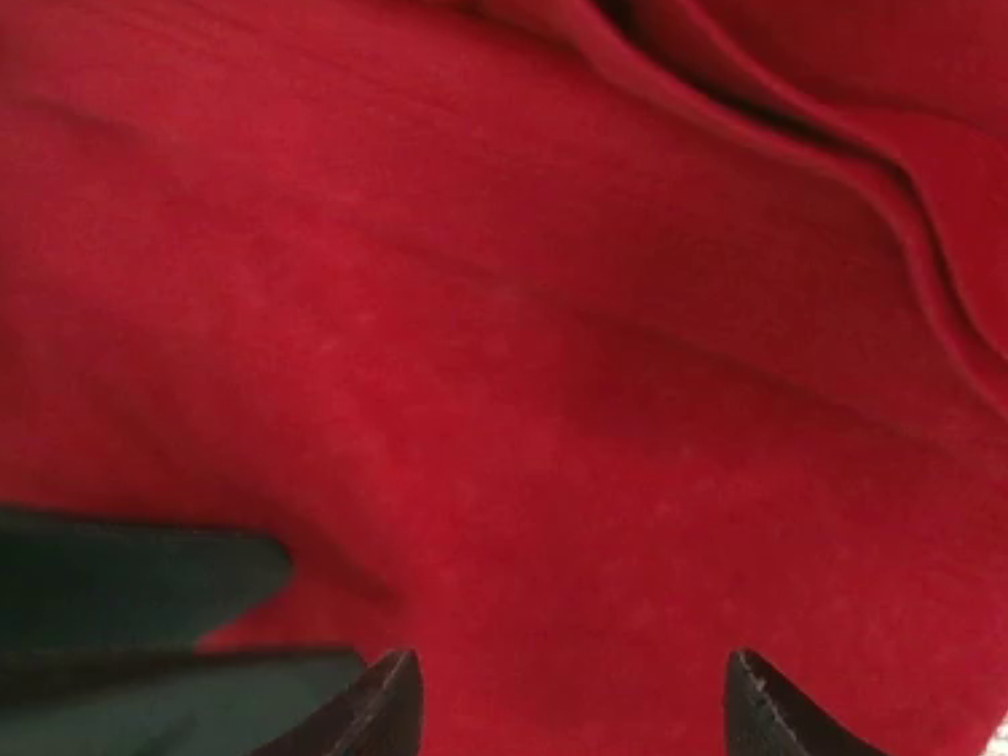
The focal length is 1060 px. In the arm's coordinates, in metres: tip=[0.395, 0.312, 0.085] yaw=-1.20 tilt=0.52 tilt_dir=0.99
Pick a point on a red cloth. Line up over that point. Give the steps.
Red cloth: at (666, 274)
Where the gripper would land: (662, 520)
Gap right in the image ≈ 0.000 m
Gap up in the image ≈ 0.046 m
Image right, in the arm's axes = (cos(yaw), sin(yaw)) = (cos(-1.20), sin(-1.20)) = (0.362, -0.932)
Image up, in the arm's axes = (-sin(yaw), cos(yaw)) = (0.932, 0.362)
Move = gap right · image right + gap up · image up = 0.000 · (0.362, -0.932) + 0.046 · (0.932, 0.362) = (0.043, 0.017) m
Target = tip + move = (0.395, 0.312) + (0.043, 0.017) = (0.438, 0.329) m
Length of the move = √(0.043² + 0.017²) = 0.046 m
Lined up before the move (within 0.02 m)? 0.046 ≥ 0.02, so no
